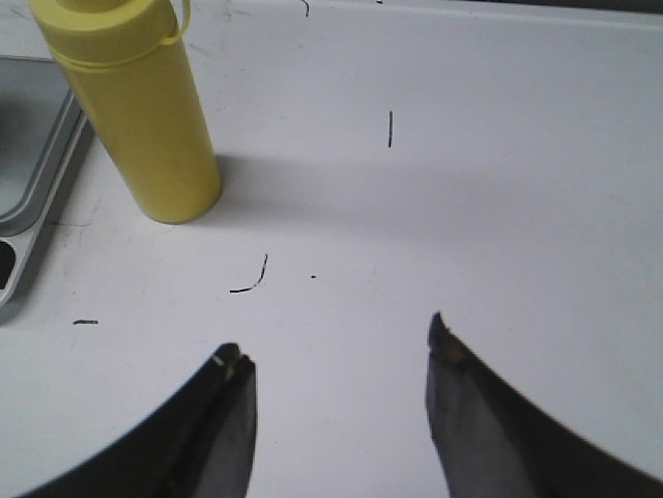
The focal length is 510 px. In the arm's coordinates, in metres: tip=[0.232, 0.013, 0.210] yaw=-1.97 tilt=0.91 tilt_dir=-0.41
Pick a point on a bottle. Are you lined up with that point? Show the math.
Bottle: pixel (118, 49)
Spot straight below the gripper: (335, 482)
Offset right in the picture ≈ -0.098 m
Offset up in the picture ≈ 0.165 m
Picture right, in the arm's axes = (cos(yaw), sin(yaw)) = (cos(-1.97), sin(-1.97)) = (-0.389, -0.921)
Picture up, in the arm's axes = (-sin(yaw), cos(yaw)) = (0.921, -0.389)
Move = offset right × picture right + offset up × picture up = -0.098 × (-0.389, -0.921) + 0.165 × (0.921, -0.389) = (0.190, 0.026) m
New position = tip + move = (0.232, 0.013) + (0.190, 0.026) = (0.422, 0.039) m
Length of the move = √(0.190² + 0.026²) = 0.192 m
Lined up (within 0.02 m)? 0.192 ≥ 0.02, so no
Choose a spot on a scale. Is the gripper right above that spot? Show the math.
Scale: pixel (42, 118)
Spot straight below the gripper: (335, 482)
Offset right in the picture ≈ -0.202 m
Offset up in the picture ≈ 0.229 m
Picture right, in the arm's axes = (cos(yaw), sin(yaw)) = (cos(-1.97), sin(-1.97)) = (-0.389, -0.921)
Picture up, in the arm's axes = (-sin(yaw), cos(yaw)) = (0.921, -0.389)
Move = offset right × picture right + offset up × picture up = -0.202 × (-0.389, -0.921) + 0.229 × (0.921, -0.389) = (0.289, 0.097) m
New position = tip + move = (0.232, 0.013) + (0.289, 0.097) = (0.521, 0.110) m
Length of the move = √(0.289² + 0.097²) = 0.305 m
Lined up (within 0.02 m)? 0.305 ≥ 0.02, so no
